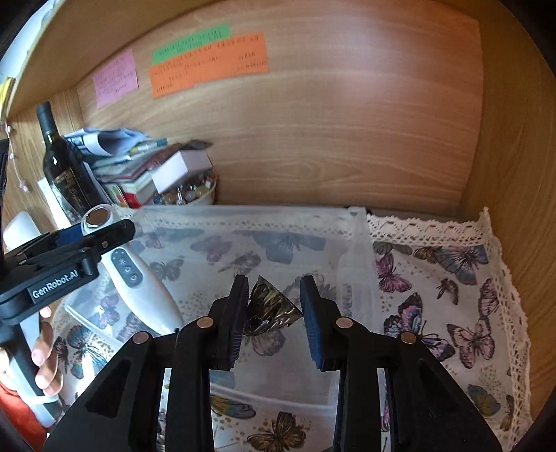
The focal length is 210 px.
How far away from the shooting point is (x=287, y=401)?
12.6 cm

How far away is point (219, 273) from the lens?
235mm

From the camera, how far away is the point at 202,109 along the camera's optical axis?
0.28 m

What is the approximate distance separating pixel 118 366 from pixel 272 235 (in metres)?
0.23

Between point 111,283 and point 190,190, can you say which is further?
point 190,190

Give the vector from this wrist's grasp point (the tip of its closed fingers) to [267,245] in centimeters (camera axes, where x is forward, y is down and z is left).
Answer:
(13.2, -1.8, 0.8)

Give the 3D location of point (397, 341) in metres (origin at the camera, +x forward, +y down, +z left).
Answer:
(0.064, 0.042, -0.047)

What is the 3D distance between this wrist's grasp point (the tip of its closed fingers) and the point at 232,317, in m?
0.05

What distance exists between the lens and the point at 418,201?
28.5cm

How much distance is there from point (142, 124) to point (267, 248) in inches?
12.97

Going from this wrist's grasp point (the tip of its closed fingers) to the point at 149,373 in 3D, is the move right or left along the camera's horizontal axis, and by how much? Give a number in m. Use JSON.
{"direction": "left", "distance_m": 0.042}

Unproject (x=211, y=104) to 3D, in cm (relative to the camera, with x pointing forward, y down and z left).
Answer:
(27.2, -18.9, 9.2)

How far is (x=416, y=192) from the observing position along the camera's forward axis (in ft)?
0.91

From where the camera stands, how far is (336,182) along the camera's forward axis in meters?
0.31

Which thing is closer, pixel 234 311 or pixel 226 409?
pixel 234 311

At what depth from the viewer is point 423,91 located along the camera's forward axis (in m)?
0.18

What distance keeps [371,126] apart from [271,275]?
9.07 inches

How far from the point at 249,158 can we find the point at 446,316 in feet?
1.09

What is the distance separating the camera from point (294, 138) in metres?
0.28

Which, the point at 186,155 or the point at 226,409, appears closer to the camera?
the point at 226,409

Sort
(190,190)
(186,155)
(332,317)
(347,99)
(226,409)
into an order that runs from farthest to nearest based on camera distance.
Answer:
(190,190)
(186,155)
(347,99)
(226,409)
(332,317)

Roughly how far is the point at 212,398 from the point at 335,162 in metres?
0.32

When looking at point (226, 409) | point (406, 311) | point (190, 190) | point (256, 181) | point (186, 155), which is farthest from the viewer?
point (256, 181)

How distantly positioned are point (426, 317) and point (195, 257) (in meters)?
0.27

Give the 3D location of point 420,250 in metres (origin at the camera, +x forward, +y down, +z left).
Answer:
(0.220, 0.024, -0.183)

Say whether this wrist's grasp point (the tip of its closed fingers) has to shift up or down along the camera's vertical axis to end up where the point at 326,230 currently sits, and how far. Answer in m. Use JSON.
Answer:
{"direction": "up", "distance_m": 0.037}

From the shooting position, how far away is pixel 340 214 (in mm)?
261
